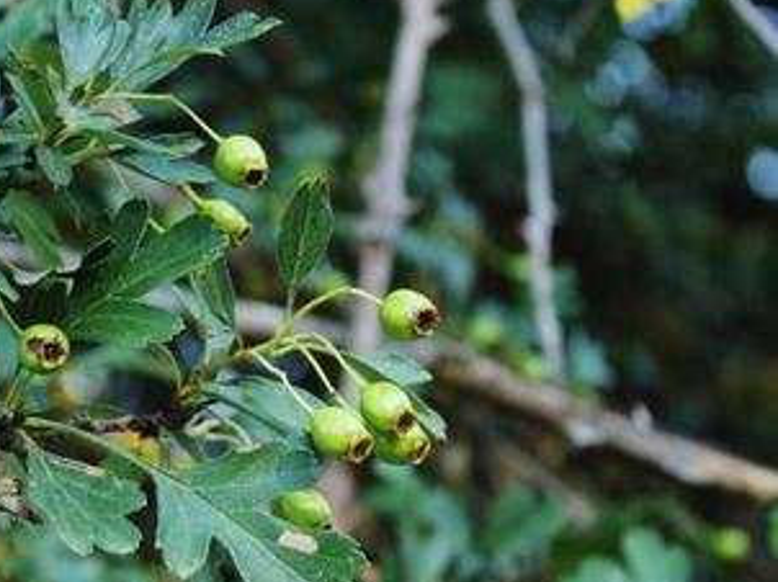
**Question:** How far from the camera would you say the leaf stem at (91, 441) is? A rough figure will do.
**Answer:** 38cm

